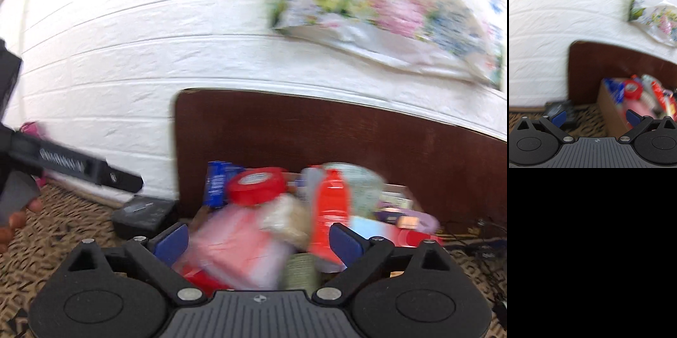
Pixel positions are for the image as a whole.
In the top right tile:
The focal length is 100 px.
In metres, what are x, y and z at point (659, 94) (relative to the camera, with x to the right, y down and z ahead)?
(0.211, 0.031, 0.256)

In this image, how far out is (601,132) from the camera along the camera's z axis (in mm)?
294

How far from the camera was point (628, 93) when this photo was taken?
0.259 m

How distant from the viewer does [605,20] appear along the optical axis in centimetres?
25.6

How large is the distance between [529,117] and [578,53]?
0.290 m

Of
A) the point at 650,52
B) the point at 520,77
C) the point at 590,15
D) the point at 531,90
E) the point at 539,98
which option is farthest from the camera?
the point at 650,52

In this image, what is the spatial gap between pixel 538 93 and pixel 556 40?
0.206 m

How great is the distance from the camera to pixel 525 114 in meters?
0.291

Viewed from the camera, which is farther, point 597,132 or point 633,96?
point 597,132

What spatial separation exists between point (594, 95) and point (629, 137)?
0.334m

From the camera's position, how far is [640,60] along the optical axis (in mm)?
357

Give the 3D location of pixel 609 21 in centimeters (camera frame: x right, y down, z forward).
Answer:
(5.0, -20.0, 26.1)

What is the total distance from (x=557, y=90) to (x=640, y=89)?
29.4 centimetres

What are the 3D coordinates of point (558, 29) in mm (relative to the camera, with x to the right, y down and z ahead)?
(-102, -159, 235)

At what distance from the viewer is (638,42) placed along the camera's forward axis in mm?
332

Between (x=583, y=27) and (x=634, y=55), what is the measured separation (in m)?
0.215

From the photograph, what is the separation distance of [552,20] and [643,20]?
0.274m

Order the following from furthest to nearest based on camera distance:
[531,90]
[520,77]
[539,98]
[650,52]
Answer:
[650,52]
[539,98]
[531,90]
[520,77]

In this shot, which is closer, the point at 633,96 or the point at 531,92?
the point at 633,96

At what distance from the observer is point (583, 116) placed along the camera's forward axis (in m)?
0.341

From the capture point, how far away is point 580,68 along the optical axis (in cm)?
31.3

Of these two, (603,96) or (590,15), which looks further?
(603,96)

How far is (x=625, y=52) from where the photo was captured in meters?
0.321
